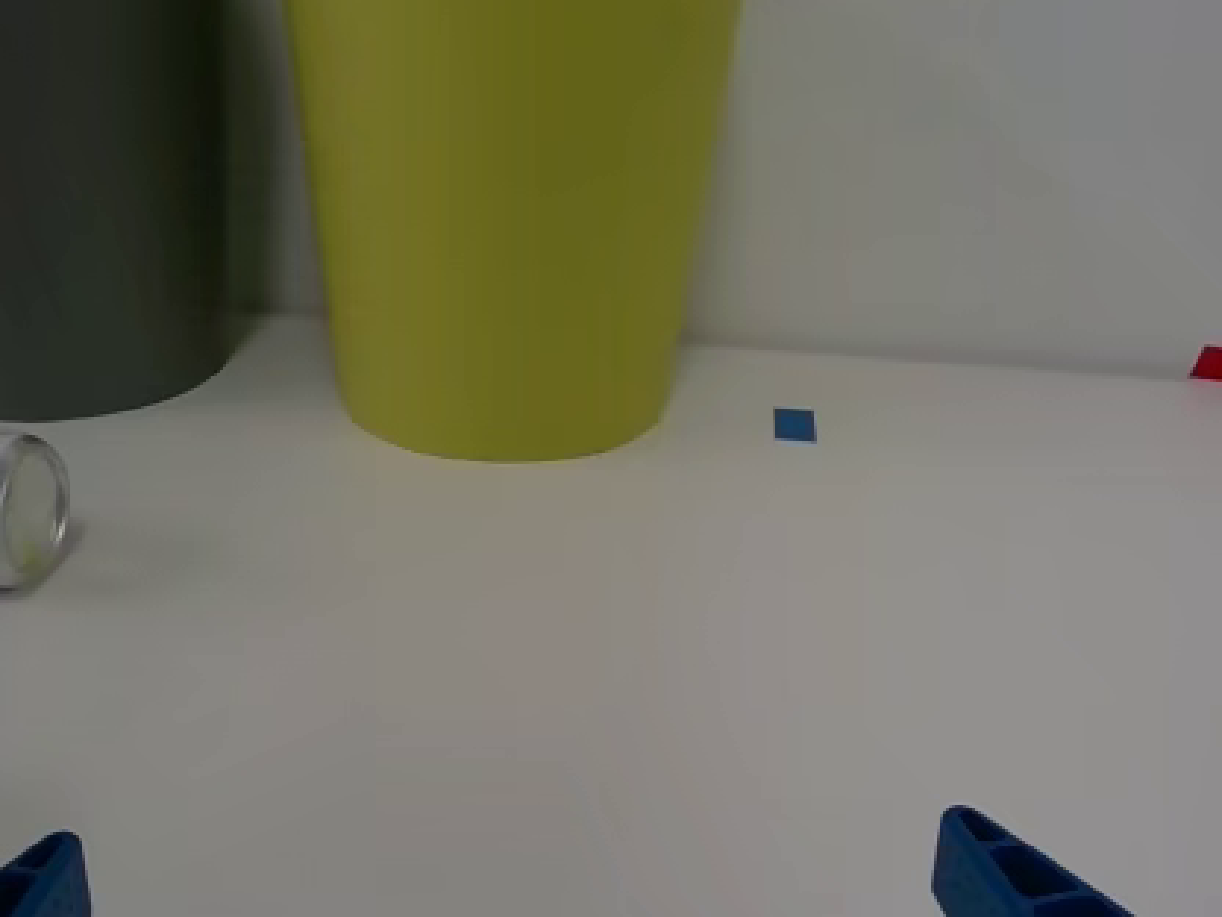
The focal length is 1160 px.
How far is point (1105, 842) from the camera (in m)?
0.306
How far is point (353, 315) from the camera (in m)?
0.499
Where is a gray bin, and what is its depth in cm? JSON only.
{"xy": [33, 136], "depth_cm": 45.7}
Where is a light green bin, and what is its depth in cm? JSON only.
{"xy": [509, 166], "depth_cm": 43.2}
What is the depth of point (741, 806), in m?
0.314
